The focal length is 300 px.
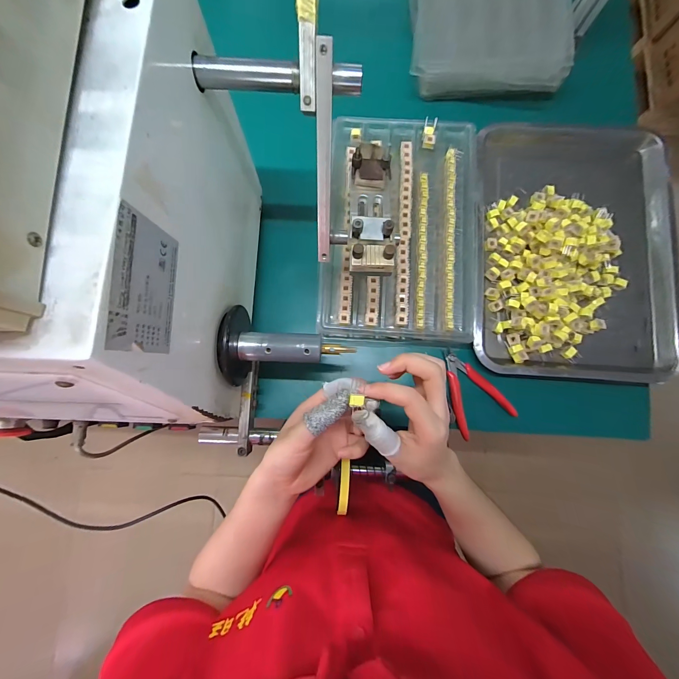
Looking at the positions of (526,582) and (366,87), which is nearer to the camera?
(526,582)

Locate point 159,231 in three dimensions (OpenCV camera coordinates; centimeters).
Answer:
(-11.6, -6.9, 19.6)

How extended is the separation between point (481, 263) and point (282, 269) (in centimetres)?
29.2

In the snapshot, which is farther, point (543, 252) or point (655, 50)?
point (655, 50)

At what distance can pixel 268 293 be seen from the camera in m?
0.461

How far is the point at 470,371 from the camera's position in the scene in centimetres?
43.1

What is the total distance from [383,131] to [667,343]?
19.61 inches

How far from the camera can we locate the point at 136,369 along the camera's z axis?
0.179 metres

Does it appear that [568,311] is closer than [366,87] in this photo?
Yes

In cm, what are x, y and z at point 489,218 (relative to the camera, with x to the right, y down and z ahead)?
(22.3, -18.0, 45.4)

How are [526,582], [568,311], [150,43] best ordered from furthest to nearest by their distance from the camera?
[568,311]
[526,582]
[150,43]

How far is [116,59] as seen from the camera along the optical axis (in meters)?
0.173

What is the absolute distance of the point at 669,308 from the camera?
0.426 metres

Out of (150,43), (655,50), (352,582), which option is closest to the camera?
(150,43)

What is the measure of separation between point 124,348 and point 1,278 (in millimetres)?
55

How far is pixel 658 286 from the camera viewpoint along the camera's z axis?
439 millimetres

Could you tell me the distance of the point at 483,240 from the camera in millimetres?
445

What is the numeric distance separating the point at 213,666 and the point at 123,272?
27.2 cm

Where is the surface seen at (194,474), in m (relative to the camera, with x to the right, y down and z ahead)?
(-0.492, 0.457, 1.032)

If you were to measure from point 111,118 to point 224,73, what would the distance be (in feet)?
0.382

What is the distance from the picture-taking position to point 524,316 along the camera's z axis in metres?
0.426

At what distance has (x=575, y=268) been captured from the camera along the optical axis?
44.2 centimetres

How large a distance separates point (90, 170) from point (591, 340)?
25.96 inches
